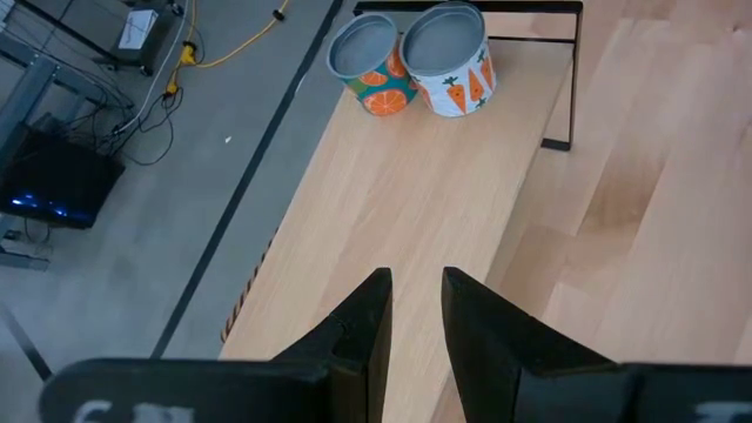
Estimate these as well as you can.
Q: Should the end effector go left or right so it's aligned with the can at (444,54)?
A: Going by the photo, right.
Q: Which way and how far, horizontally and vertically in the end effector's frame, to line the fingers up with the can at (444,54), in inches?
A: Shift 1.5 in to the right and 2.8 in up.
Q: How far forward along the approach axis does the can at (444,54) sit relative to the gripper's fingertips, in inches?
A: 8.1 in along the approach axis.
